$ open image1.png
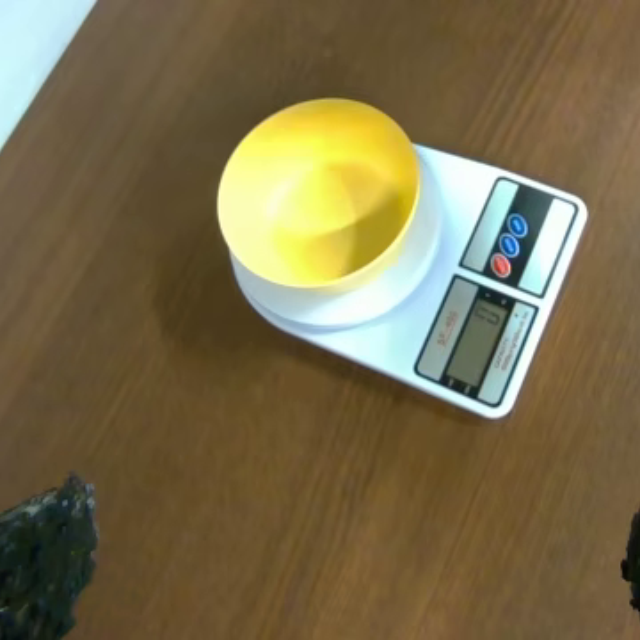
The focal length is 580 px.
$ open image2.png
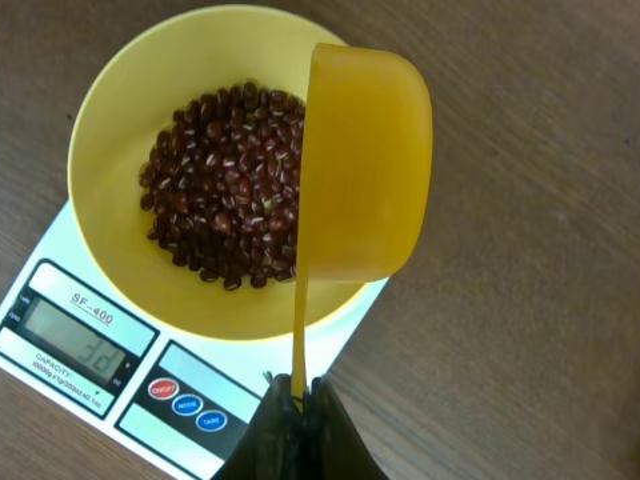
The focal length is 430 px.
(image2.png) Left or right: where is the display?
Left.
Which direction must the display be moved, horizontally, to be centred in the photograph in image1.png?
Left.
